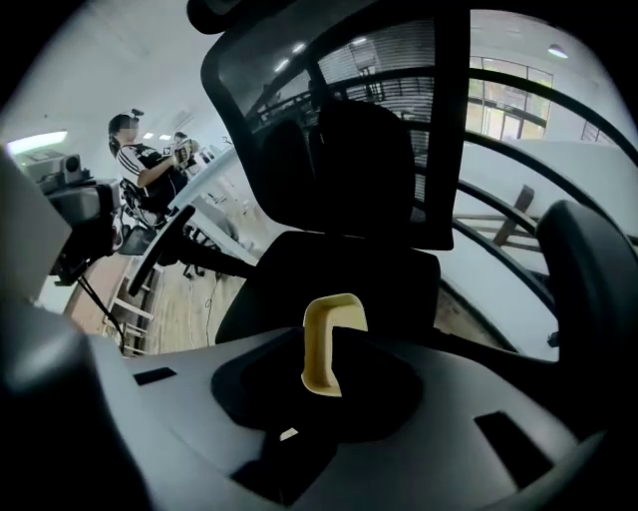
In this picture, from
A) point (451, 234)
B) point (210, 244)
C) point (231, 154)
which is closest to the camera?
point (451, 234)

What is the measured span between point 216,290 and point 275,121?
4.807ft

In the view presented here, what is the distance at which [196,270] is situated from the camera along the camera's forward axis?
1424 mm

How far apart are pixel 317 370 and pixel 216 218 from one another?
1030 millimetres

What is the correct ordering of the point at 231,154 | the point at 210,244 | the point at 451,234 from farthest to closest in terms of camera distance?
the point at 210,244 > the point at 231,154 > the point at 451,234

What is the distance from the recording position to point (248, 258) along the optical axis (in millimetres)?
1022

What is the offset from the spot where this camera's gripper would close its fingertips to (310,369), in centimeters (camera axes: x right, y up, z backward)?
(-0.8, -16.1, -13.3)

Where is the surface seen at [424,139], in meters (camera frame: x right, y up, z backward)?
(0.138, 0.151, -0.144)

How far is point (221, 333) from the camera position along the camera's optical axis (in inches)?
14.19

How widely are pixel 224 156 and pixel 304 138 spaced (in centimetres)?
61.4

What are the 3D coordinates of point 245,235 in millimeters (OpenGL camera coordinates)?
(-778, 209, -1502)

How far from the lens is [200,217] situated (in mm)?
683

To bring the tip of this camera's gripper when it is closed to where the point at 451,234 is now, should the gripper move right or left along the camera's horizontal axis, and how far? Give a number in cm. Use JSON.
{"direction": "right", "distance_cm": 24.2}

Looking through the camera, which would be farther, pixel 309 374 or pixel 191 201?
pixel 191 201

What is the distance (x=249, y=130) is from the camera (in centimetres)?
26.0

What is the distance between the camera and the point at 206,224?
0.719m

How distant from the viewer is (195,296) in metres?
1.319

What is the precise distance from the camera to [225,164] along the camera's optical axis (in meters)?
0.603

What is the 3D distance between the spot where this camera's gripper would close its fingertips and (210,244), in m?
2.028

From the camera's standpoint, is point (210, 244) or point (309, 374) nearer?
point (309, 374)

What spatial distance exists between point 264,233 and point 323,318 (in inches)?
51.13

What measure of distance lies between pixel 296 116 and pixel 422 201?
255 millimetres

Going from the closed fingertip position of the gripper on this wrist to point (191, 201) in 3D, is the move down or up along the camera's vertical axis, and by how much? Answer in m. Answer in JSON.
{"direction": "up", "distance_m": 0.324}

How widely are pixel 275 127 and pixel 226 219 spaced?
989 millimetres

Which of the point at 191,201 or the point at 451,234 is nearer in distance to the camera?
the point at 451,234

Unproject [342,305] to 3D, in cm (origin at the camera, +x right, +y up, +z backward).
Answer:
(4.5, -9.8, -27.8)

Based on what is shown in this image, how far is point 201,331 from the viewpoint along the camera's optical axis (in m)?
1.055
